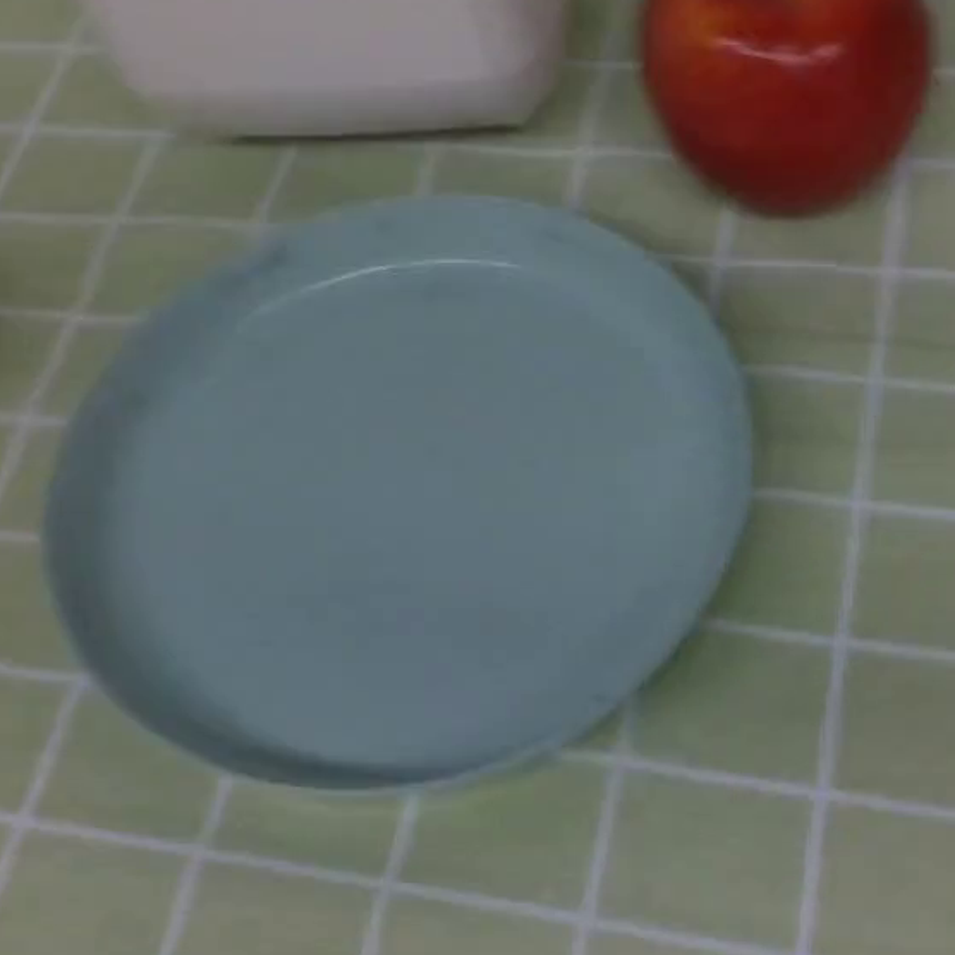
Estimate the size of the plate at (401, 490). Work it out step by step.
Physical span ≈ 18.8 cm
Opposite edges: (47, 493), (753, 493)
Span in pixels = 753 - 47 = 706 px
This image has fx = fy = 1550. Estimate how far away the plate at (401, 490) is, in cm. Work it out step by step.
Distance = focal length · physical span / span in pixels = 1550 · 18.8 / 706 = 41.3 cm
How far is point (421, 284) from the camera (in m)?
0.452
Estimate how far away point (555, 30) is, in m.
0.449
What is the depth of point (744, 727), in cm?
36.7
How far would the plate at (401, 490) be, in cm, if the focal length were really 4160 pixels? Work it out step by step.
Distance = focal length · physical span / span in pixels = 4160 · 18.8 / 706 = 110.8 cm
